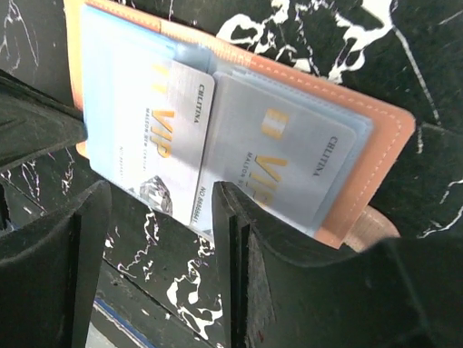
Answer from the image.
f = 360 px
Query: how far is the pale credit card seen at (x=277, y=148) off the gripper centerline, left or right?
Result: Approximately 45 mm right.
